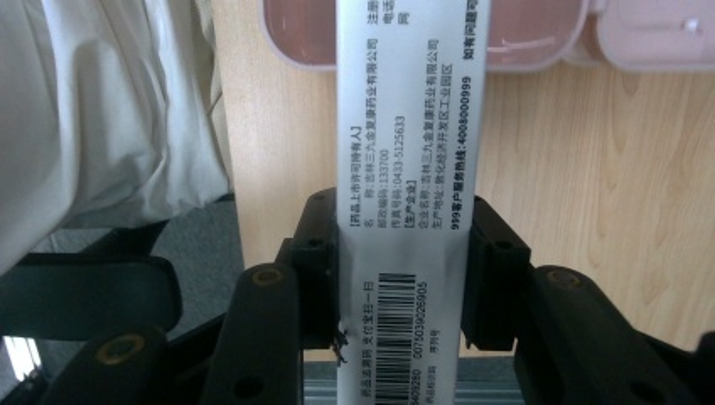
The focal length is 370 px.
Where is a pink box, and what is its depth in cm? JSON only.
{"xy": [521, 43], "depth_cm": 29.5}
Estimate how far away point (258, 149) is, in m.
0.322
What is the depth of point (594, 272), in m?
0.370
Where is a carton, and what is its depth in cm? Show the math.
Location: (407, 169)
Opposite edges: (338, 202), (473, 202)
Apparent span = 473 - 338 = 135 px
Physical span ≈ 3.0 cm
Distance = focal length * physical span / apparent span = 370 * 3.0 / 135 = 8.2 cm
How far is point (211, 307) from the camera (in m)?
1.063
